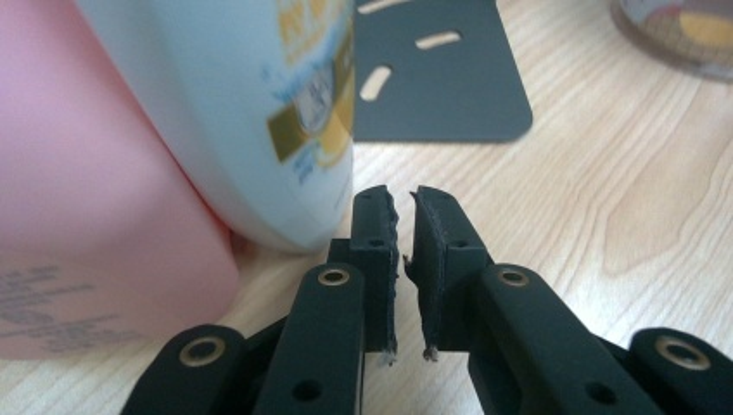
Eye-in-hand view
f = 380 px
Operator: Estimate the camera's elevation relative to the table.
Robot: The lens's height over the table is 118 mm.
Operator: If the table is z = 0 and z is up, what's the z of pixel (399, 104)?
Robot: Measured up from the table, pixel (399, 104) is at 0 mm.
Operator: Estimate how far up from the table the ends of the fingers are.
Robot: The fingertips are 17 mm off the table.
